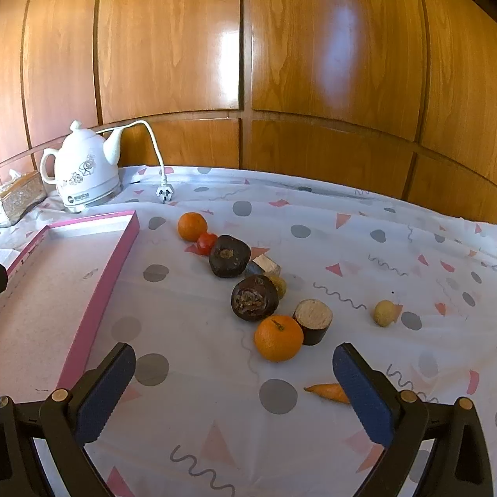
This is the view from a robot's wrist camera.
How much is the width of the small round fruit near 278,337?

The estimated width of the small round fruit near 278,337 is 0.037 m.

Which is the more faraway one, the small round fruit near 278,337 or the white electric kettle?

Of the small round fruit near 278,337 and the white electric kettle, the one with the larger depth is the white electric kettle.

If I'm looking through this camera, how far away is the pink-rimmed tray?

In camera coordinates, the pink-rimmed tray has a depth of 0.208 m.

